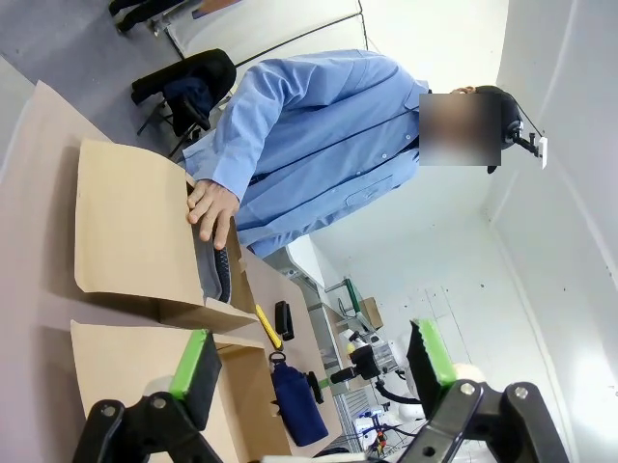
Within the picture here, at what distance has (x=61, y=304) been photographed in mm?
314

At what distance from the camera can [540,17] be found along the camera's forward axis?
1.906 m

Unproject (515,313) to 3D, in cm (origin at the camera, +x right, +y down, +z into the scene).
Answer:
(233.3, 87.4, 342.4)

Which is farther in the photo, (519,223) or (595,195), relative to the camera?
(519,223)

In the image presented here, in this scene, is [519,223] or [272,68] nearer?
[272,68]

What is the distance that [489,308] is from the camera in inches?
139.86

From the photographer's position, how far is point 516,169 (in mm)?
3100

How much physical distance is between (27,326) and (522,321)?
4186mm

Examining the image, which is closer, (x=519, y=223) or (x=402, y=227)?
(x=519, y=223)

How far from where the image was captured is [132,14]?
1838 mm

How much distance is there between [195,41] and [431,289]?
353.1 cm

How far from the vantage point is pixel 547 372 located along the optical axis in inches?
118.27

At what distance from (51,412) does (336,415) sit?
1059 millimetres

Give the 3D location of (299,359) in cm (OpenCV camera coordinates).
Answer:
(-2.6, 36.7, 100.6)

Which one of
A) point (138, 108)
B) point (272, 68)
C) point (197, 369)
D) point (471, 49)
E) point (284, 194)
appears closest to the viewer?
point (197, 369)

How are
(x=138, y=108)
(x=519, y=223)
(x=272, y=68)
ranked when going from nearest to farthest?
(x=272, y=68)
(x=138, y=108)
(x=519, y=223)

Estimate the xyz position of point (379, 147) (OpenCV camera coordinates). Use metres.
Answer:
(0.170, -0.217, 0.820)

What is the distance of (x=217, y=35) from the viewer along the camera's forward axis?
2583mm

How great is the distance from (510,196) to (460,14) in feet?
6.488

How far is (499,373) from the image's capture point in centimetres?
318.6

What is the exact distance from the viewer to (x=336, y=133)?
0.785 meters

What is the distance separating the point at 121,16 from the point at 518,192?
3965mm

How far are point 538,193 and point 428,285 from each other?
64.57 inches
